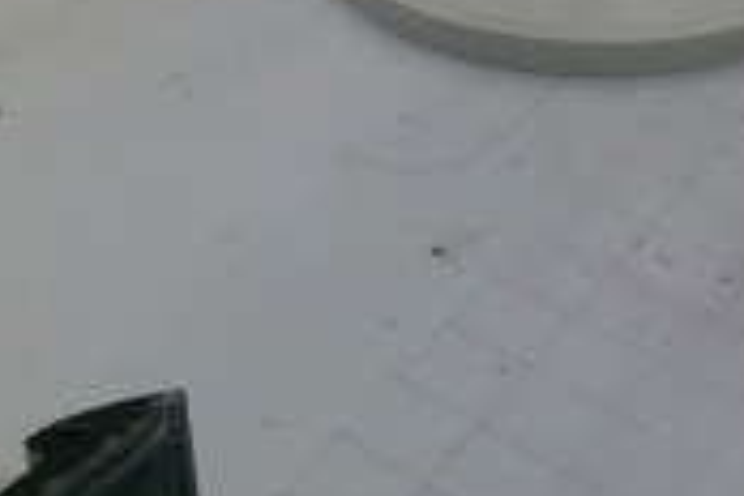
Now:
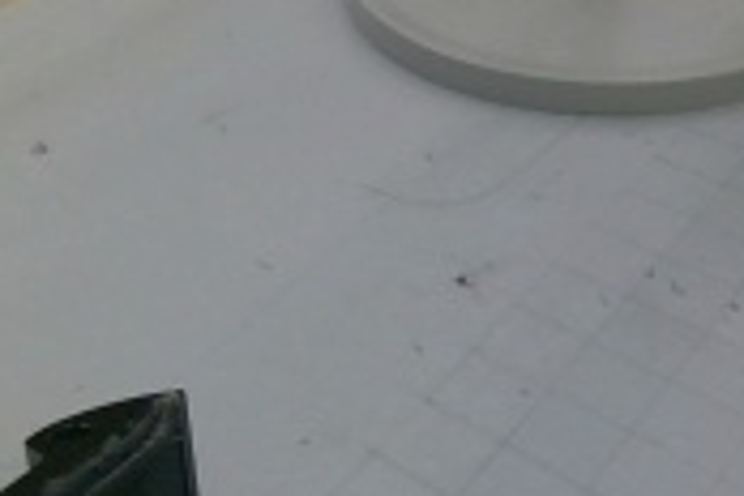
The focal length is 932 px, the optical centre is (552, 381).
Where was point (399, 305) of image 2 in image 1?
[372, 278]
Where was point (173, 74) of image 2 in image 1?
[136, 33]
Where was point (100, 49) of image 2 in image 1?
[60, 6]
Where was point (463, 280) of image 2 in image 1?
[439, 250]
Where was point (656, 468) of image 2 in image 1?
[641, 451]
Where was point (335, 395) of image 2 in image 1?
[302, 373]
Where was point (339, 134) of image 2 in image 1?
[311, 96]
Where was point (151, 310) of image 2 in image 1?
[109, 282]
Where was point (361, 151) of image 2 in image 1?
[333, 114]
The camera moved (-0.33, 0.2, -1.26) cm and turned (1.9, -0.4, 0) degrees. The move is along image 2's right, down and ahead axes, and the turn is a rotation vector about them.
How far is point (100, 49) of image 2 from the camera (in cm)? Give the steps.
Match in image 1: (60, 6)
Lens distortion: small
Without the rotation = (60, 6) rotated by (-1.9, 0.4, 0) degrees = (74, 43)
Disparity in x = 74 - 100 = -26 px
Pixels from centre = 74 - 552 = -478 px
Depth = (focal length × move right - pixels from centre × move ahead) / disparity = (932 × (-0.33) - (-478) × (-1.26)) / (-26) = (-307.56 - 602.28) / (-26) = -909.84 / (-26) = 35.0 cm
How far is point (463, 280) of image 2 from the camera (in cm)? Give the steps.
Match in image 1: (439, 250)
Lens distortion: small
Without the rotation = (439, 250) rotated by (-1.9, 0.4, 0) degrees = (446, 281)
Disparity in x = 446 - 463 = -17 px
Pixels from centre = 446 - 552 = -106 px
Depth = (focal length × move right - pixels from centre × move ahead) / disparity = (932 × (-0.33) - (-106) × (-1.26)) / (-17) = (-307.56 - 133.56) / (-17) = -441.12 / (-17) = 25.9 cm
